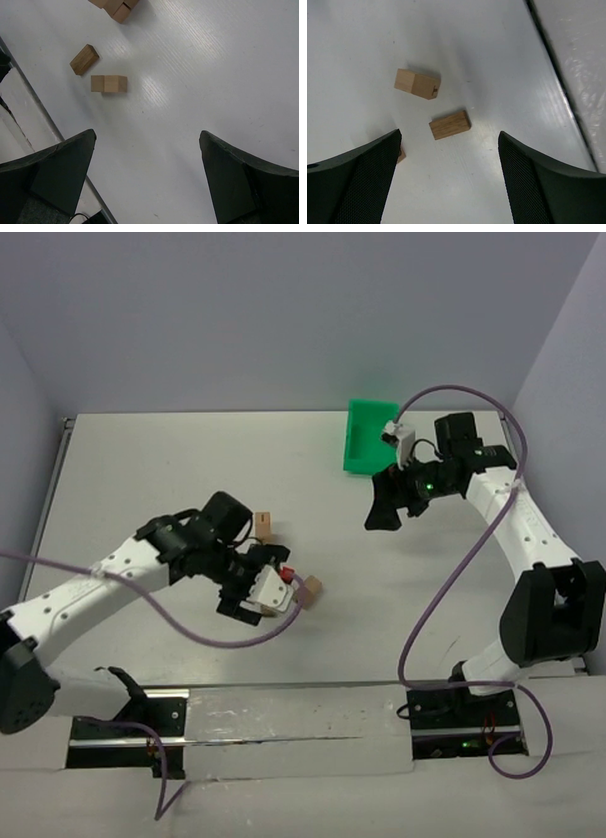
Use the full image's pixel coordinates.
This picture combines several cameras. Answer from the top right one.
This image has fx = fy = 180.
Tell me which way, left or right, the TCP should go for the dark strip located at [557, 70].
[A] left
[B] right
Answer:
[B]
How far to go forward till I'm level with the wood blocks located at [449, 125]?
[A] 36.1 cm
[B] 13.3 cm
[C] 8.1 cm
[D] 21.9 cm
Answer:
[C]
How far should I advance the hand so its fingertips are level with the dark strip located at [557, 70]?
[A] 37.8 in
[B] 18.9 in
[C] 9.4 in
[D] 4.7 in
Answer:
[D]
